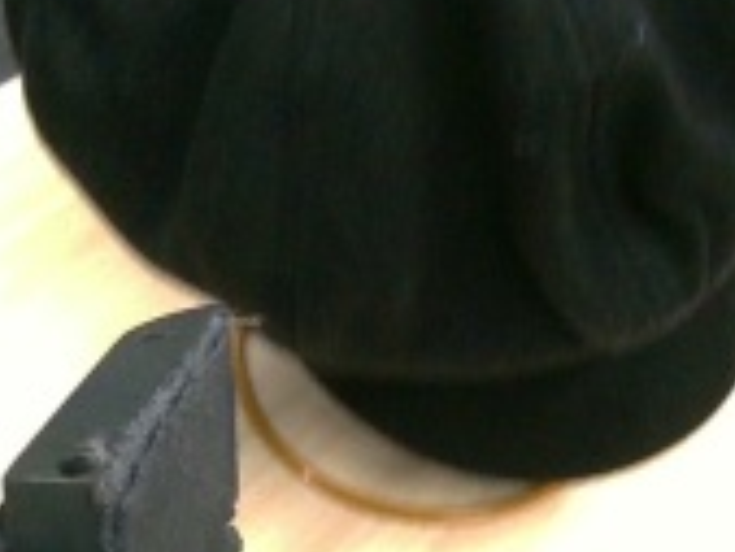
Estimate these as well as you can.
depth of the cap near (432, 97)
(Unit: centimetres) No need to be exact. Format: JSON
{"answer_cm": 18}

depth of the spot at pixel (367, 323)
(Unit: centimetres) No need to be exact. Format: JSON
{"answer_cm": 20}

depth of the spot at pixel (93, 510)
(Unit: centimetres) No need to be exact. Format: JSON
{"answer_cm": 7}

depth of the spot at pixel (254, 284)
(Unit: centimetres) No need to be exact. Format: JSON
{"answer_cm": 20}

depth of the spot at pixel (706, 93)
(Unit: centimetres) No need to be exact. Format: JSON
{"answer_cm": 19}

depth of the spot at pixel (719, 15)
(Unit: centimetres) No need to be exact. Format: JSON
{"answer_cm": 19}

Camera distance of the spot at pixel (367, 206) in centimetres? No need to be exact. Format: JSON
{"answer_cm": 19}

